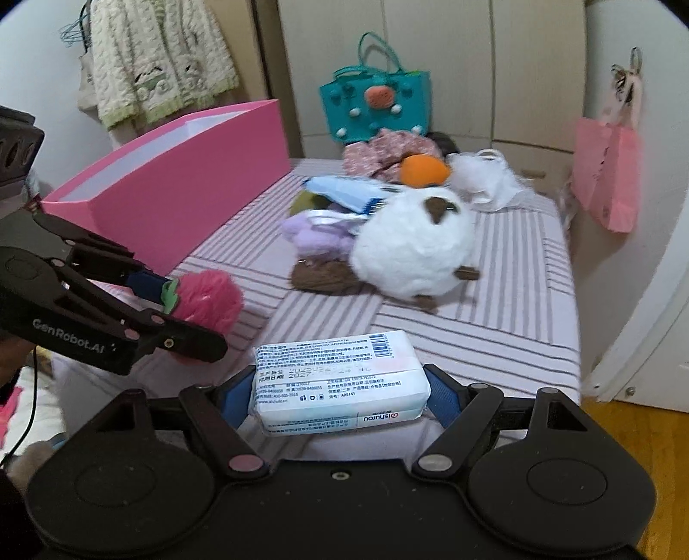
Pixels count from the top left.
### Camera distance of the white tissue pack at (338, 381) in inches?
roughly 5.2 inches

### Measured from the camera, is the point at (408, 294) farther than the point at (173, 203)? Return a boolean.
false

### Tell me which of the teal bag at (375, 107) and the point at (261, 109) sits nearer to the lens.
the point at (261, 109)

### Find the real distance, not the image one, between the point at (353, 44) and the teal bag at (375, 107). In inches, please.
roughly 11.9 inches

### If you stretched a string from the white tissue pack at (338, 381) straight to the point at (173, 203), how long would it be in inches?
roughly 9.7 inches

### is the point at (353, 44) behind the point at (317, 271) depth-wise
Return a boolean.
true

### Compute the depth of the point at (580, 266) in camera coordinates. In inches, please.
roughly 34.4 inches

